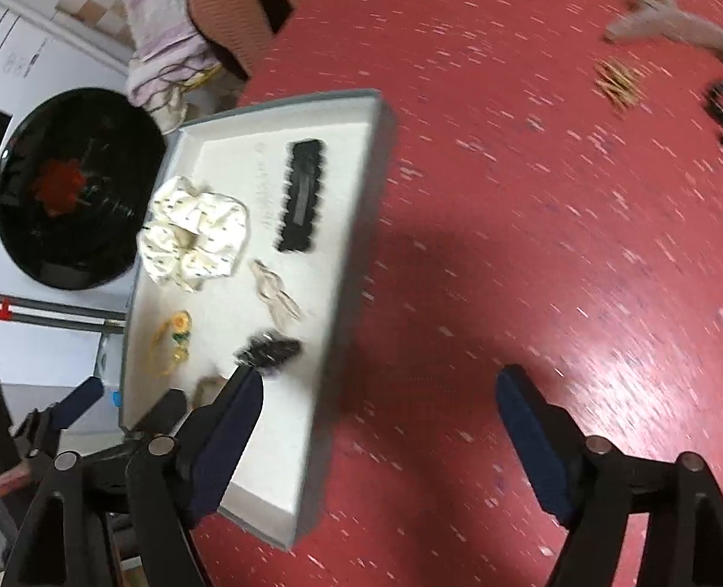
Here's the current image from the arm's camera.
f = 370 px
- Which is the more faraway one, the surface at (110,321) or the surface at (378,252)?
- The surface at (110,321).
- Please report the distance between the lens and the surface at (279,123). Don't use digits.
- Twenty-six centimetres.
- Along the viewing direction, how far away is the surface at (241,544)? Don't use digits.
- Twenty-four centimetres.
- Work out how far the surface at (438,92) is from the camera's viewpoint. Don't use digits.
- Twenty-two centimetres.
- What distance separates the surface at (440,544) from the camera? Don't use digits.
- Eighteen centimetres.
